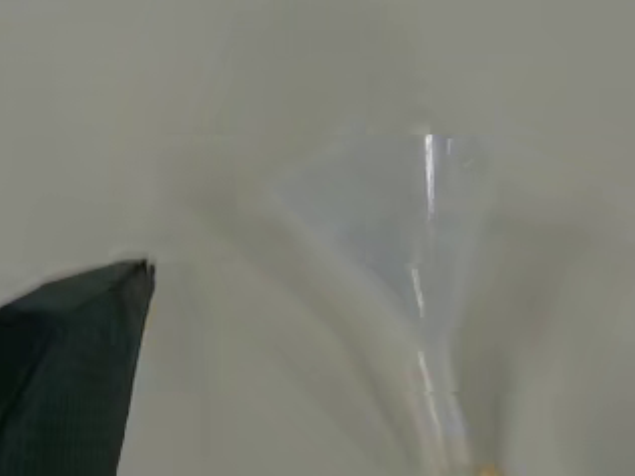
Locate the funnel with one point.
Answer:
(416, 276)

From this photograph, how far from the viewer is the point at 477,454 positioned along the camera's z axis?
155mm

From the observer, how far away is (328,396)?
0.552ft

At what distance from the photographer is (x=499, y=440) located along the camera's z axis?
0.156 meters

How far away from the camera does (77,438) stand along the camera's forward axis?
3.03 inches

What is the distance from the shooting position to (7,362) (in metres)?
0.069
